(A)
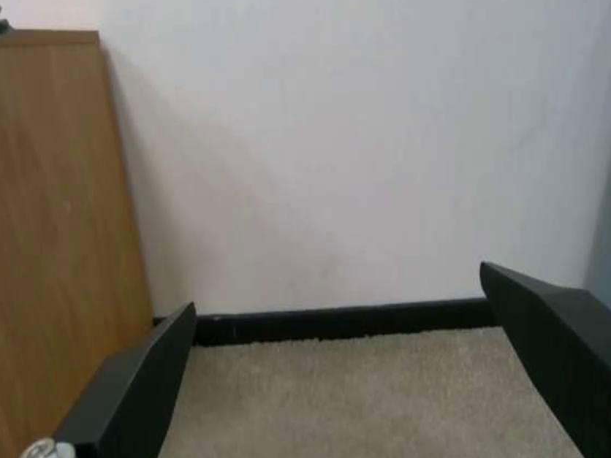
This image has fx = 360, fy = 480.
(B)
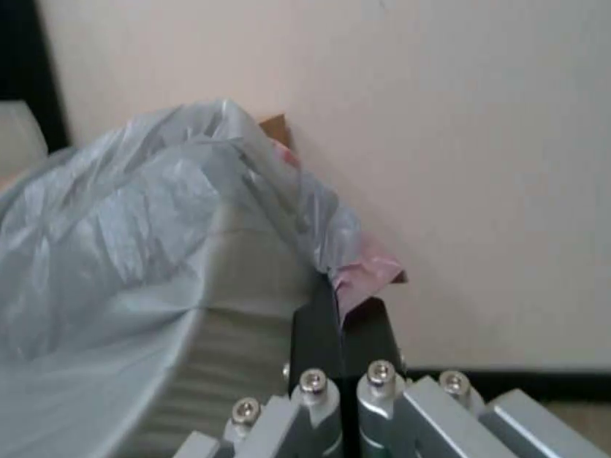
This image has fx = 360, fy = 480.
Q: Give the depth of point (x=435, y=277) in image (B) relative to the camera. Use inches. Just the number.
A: 24.7
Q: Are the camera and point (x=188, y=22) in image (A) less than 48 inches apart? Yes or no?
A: Yes
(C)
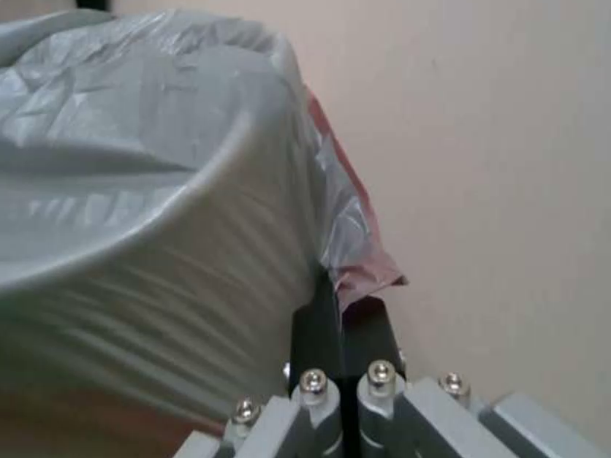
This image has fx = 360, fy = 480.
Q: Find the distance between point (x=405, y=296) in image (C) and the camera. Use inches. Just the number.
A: 23.4
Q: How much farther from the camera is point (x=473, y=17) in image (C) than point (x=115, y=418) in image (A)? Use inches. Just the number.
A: 16.8
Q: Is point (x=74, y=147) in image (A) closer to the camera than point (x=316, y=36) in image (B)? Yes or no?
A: Yes
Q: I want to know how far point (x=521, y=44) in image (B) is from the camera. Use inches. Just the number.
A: 19.9
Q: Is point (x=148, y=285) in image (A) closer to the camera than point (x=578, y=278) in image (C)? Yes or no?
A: No
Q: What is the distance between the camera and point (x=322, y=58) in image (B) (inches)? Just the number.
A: 24.0
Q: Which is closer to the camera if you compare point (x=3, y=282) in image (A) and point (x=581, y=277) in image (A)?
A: point (x=3, y=282) in image (A)
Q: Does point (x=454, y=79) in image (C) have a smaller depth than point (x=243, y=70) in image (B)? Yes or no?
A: Yes
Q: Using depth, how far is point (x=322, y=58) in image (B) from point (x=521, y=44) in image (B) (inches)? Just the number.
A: 12.0
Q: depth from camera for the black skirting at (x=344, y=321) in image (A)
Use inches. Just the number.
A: 26.5
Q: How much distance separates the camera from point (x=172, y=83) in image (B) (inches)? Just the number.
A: 27.3
